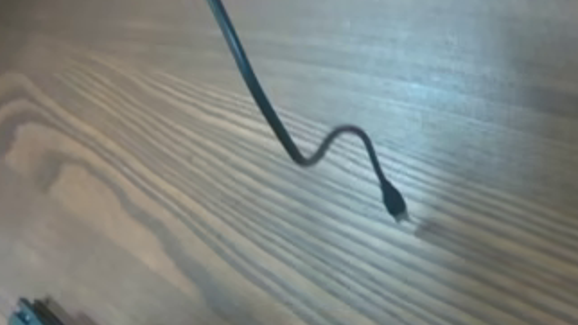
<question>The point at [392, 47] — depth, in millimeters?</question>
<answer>374</answer>
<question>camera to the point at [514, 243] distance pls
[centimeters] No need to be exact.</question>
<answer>29</answer>
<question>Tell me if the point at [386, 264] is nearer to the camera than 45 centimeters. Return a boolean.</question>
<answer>True</answer>
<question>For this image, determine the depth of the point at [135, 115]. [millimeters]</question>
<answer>539</answer>
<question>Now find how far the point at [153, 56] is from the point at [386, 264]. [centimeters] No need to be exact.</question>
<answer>32</answer>
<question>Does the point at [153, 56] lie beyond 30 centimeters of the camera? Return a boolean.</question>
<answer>True</answer>
